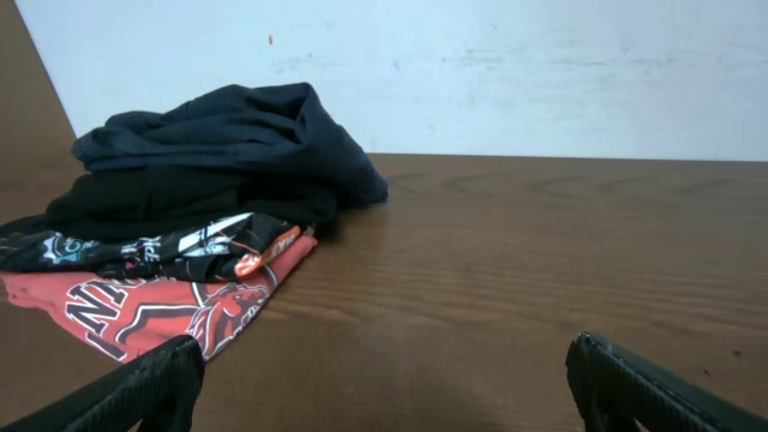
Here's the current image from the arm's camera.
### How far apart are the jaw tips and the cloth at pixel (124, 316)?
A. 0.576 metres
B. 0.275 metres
B

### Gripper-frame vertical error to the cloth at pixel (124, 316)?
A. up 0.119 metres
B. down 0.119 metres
B

